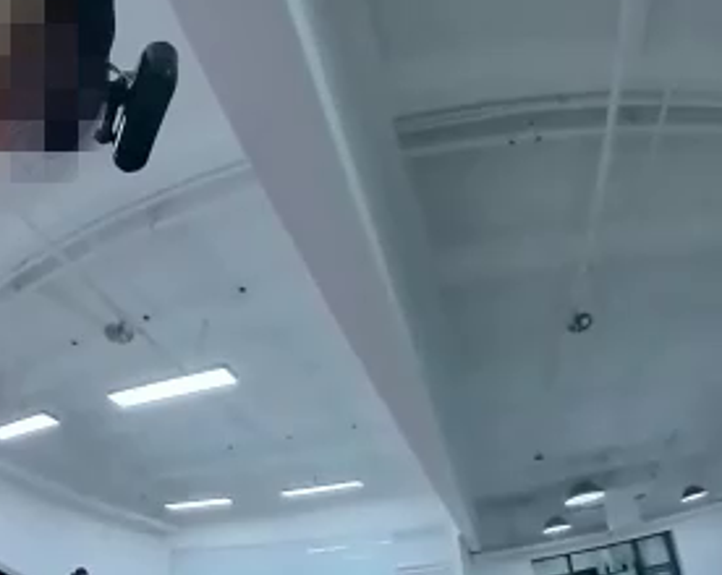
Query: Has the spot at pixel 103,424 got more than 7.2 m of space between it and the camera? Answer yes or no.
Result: No.
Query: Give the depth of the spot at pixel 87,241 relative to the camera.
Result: 2.80 m.
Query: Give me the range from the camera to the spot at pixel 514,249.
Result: 2.99 m.
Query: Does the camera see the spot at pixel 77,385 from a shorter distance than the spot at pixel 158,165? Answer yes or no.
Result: No.
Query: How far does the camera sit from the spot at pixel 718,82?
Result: 1.73 m.
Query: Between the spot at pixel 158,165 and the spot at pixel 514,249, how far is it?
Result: 2.50 m.
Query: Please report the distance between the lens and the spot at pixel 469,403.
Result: 4.58 m.
